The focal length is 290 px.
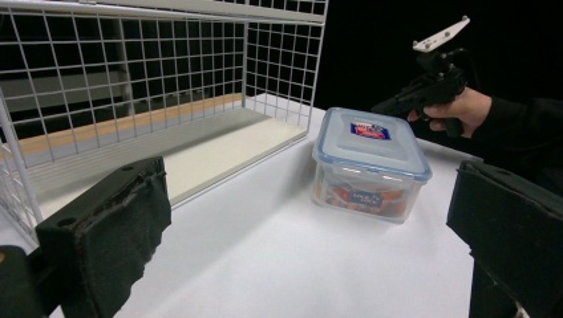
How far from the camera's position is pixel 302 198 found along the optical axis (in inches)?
13.77

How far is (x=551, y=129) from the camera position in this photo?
399mm

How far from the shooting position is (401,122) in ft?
1.392

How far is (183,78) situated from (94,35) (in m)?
0.174

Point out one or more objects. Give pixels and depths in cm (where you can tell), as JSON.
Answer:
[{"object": "rack", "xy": [153, 73]}, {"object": "container", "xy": [368, 164], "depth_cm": 29.8}]

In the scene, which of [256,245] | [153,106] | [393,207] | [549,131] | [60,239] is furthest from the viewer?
[153,106]

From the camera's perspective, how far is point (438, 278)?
0.846ft

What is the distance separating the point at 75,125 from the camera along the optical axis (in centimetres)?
40.5

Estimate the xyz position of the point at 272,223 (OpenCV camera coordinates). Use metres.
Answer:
(-0.009, 0.067, 0.303)

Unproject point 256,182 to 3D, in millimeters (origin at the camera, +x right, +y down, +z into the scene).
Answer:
(-32, 29, 371)

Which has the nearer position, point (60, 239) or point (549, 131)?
point (60, 239)

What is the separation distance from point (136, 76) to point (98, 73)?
0.194 feet

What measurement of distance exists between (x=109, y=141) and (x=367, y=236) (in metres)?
0.367

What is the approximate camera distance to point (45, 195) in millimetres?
280

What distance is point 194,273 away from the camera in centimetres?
23.6

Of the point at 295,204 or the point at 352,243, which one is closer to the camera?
the point at 352,243

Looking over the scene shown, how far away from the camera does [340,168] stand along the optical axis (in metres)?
0.302

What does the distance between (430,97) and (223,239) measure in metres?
0.357
